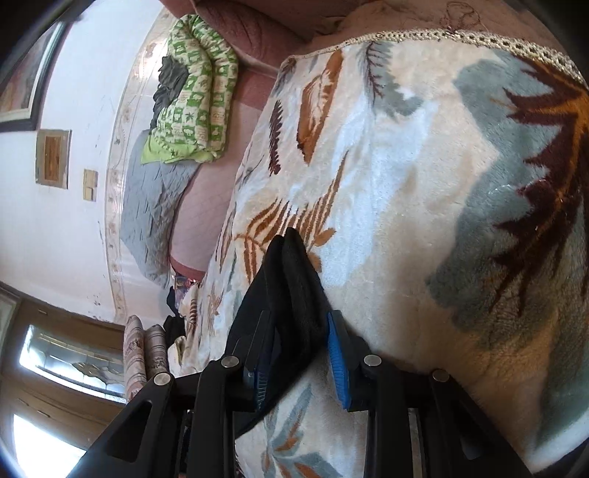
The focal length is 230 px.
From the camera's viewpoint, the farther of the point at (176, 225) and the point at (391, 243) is the point at (176, 225).
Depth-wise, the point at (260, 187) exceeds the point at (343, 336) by 202 millimeters.
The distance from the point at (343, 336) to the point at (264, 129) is 451 millimeters.
